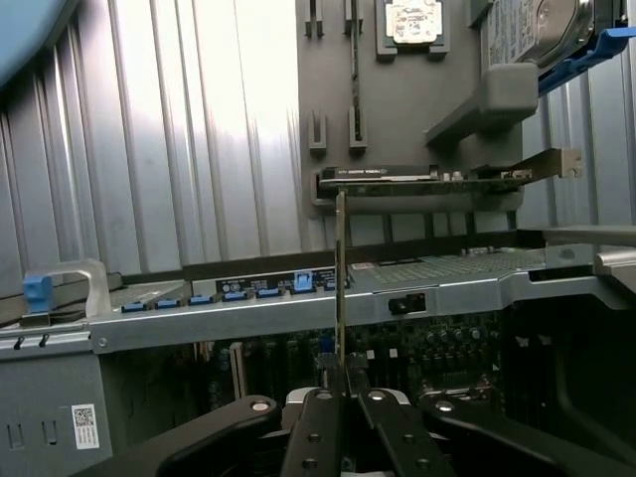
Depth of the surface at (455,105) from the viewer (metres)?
0.361 m.
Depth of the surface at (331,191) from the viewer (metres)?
0.322 m.
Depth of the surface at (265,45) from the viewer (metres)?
0.370 m.
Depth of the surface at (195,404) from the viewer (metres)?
0.352 m.
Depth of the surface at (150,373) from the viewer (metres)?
0.276 m.
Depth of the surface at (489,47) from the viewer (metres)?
0.332 m.
